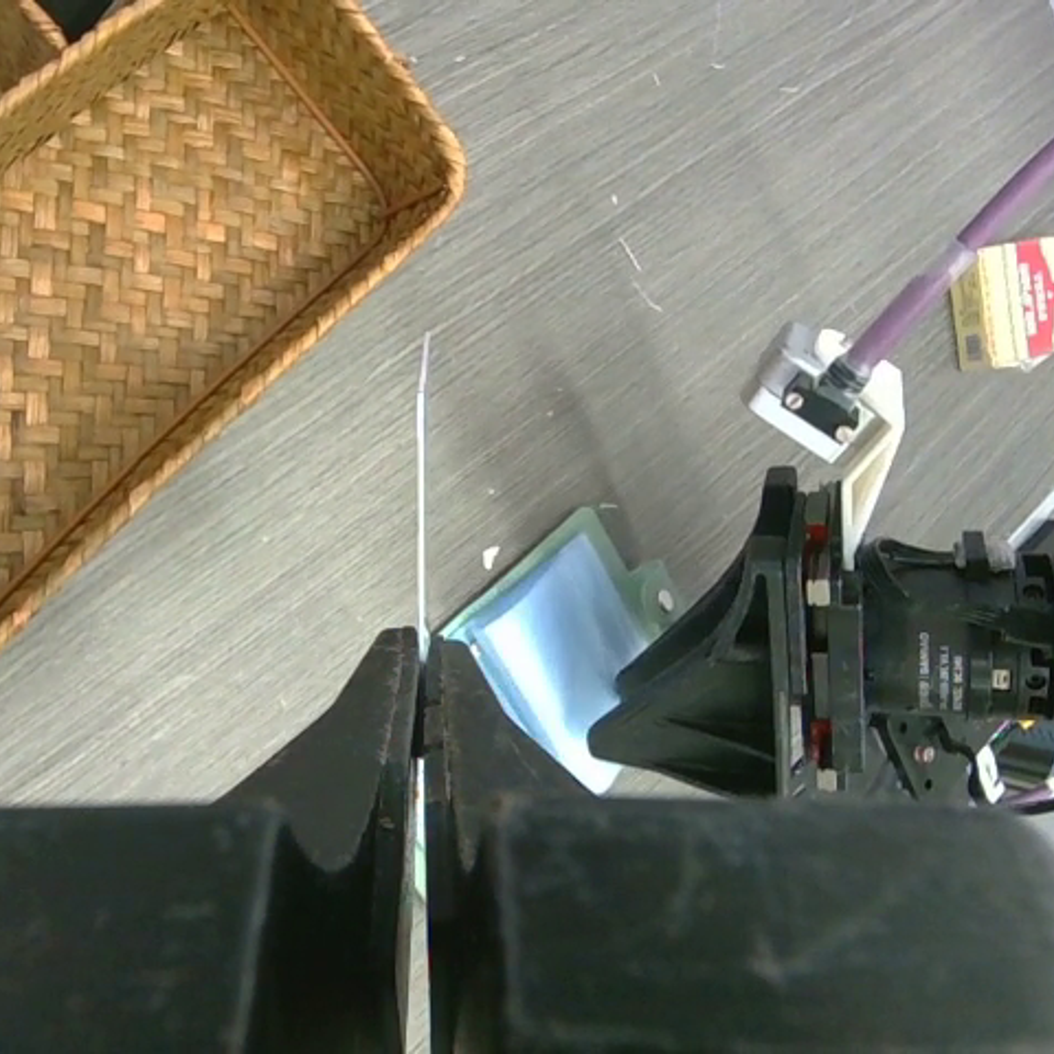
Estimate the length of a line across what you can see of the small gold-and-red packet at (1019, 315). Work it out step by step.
Physical size ≈ 7.0 cm
Opposite edges: (1011, 242), (1025, 367)
Size in the image = √((1025 - 1011)² + (367 - 242)²) = 126 px
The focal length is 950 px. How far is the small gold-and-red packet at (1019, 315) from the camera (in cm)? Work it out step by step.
Depth = focal length · physical size / size in the image = 950 · 7.0 / 126 = 52.8 cm
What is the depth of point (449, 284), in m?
0.387
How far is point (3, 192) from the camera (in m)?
0.309
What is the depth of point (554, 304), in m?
0.412
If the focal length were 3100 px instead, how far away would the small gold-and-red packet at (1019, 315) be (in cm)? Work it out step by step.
Depth = focal length · physical size / size in the image = 3100 · 7.0 / 126 = 172.2 cm
